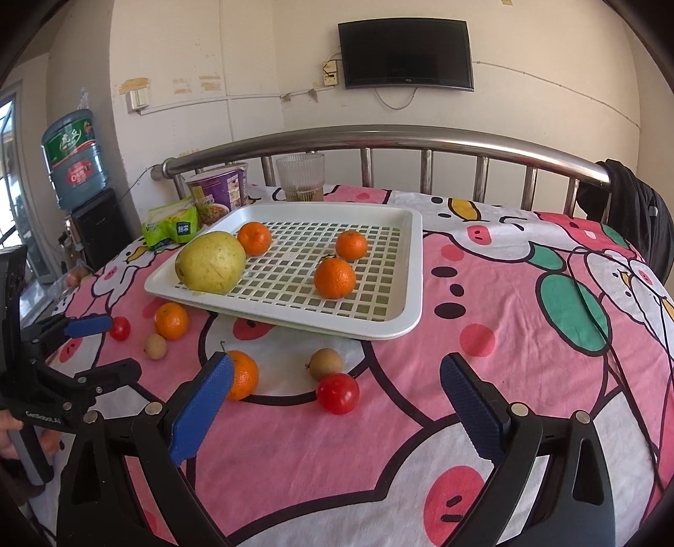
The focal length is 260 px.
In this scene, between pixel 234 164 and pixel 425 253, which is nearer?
pixel 425 253

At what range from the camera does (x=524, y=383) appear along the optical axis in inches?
6.15

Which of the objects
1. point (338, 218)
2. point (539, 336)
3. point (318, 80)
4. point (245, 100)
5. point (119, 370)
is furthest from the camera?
point (318, 80)

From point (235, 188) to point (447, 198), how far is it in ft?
1.38

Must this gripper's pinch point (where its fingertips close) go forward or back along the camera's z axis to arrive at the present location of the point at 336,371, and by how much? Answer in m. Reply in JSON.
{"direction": "forward", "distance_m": 0.048}

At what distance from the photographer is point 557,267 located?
0.27 m

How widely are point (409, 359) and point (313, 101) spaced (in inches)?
68.30

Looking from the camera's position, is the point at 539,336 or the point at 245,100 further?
the point at 245,100

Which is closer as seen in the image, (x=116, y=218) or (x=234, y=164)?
(x=234, y=164)

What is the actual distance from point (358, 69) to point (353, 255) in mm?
1468

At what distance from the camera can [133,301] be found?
28.8cm

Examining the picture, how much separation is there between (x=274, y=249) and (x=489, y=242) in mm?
317

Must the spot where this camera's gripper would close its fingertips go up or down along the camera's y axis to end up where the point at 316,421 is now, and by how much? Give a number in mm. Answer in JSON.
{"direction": "down", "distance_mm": 61}

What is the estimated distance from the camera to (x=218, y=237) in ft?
0.78

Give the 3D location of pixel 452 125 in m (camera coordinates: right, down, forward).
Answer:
(0.691, -0.914, 1.205)

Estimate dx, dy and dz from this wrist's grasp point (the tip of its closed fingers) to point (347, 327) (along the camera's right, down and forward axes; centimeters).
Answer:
(0.8, -0.3, 5.6)

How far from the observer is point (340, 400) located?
0.502ft

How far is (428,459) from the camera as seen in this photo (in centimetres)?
12.9

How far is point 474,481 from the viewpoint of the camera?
0.11 m

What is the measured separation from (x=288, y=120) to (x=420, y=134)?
1406mm

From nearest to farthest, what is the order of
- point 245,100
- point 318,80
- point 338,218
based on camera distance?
point 338,218
point 245,100
point 318,80

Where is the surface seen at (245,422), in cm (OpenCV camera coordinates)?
(-6.5, 10.3, 16.1)

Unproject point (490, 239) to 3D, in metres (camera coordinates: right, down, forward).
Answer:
(0.239, -0.064, 0.342)

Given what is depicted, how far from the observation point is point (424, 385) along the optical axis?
176 millimetres

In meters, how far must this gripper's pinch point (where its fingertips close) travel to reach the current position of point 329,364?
0.06

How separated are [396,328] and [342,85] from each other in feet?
5.44

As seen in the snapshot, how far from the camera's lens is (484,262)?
0.977 feet
